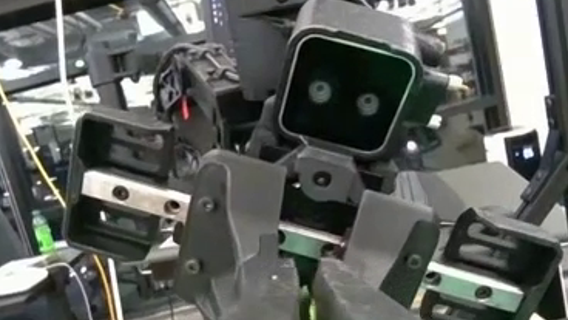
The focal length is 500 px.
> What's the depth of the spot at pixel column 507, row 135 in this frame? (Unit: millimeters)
1491 mm.
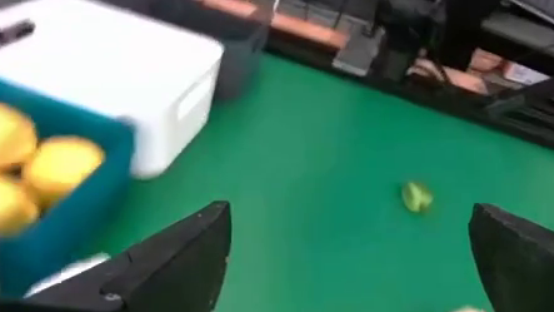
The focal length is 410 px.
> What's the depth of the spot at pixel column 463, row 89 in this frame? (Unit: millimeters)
579 mm.
